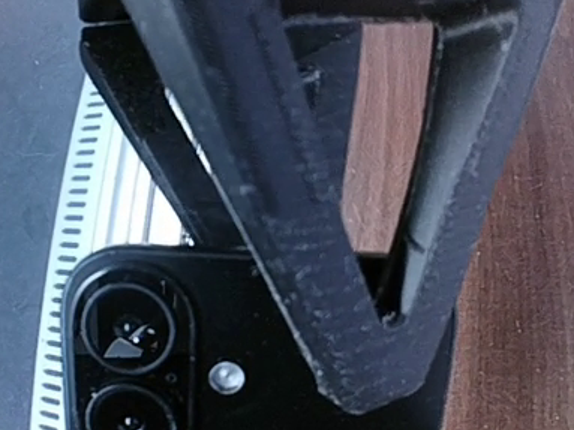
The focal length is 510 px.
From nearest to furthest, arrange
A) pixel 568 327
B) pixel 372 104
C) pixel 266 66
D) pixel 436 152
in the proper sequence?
pixel 266 66 < pixel 436 152 < pixel 568 327 < pixel 372 104

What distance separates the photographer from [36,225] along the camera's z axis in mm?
378

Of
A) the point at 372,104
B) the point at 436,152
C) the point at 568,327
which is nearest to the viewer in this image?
the point at 436,152

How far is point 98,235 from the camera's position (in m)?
0.37

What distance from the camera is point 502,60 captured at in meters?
0.07

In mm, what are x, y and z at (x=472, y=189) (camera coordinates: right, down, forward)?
(27, -4, 72)

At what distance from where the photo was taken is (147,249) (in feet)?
0.27

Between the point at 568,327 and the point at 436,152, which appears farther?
the point at 568,327

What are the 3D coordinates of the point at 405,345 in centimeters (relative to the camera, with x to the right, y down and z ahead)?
(1.9, 2.0, 7.6)

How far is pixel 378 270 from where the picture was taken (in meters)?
0.08

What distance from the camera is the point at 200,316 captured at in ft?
0.27

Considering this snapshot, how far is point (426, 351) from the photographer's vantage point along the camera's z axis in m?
0.08

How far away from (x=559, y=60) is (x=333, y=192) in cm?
37.0

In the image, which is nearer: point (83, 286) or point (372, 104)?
point (83, 286)

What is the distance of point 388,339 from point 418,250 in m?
0.01

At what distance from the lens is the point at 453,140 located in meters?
0.07

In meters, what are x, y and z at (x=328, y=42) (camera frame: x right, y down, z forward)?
(0.010, -0.038, 0.108)

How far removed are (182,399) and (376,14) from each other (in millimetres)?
68

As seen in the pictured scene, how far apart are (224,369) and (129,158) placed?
32.3 centimetres

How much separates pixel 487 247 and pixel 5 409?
38.0cm

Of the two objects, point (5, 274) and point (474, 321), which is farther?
point (5, 274)

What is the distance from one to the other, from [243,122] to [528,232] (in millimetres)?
314

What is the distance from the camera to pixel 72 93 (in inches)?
16.03
